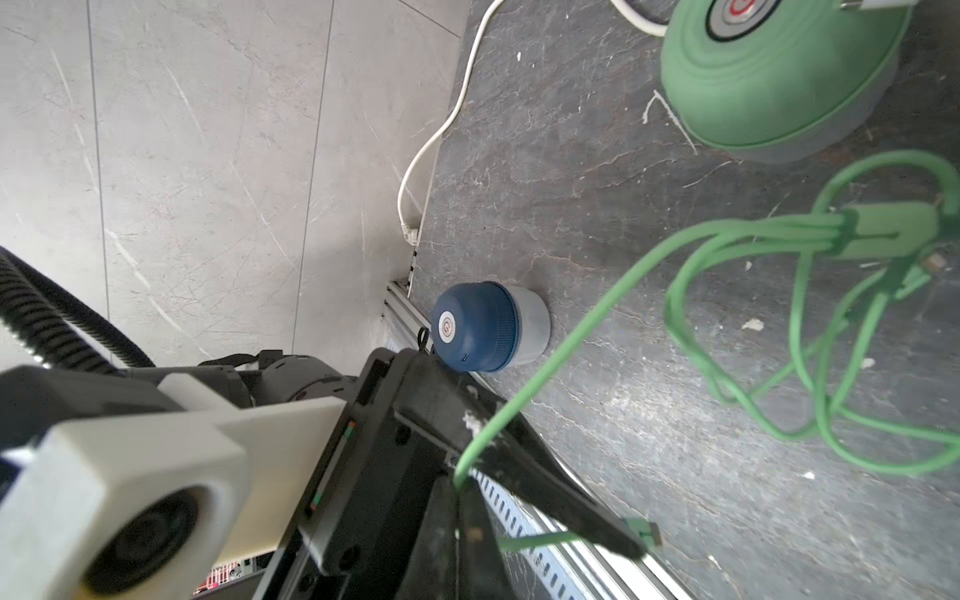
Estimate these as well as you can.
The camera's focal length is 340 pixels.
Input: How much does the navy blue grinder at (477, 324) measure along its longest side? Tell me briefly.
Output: I make the navy blue grinder at (477, 324) about 12.9 cm.
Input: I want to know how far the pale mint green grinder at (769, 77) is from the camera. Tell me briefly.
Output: About 14.5 cm.
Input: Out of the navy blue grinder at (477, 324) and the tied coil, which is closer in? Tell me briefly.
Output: The nearer one is the tied coil.
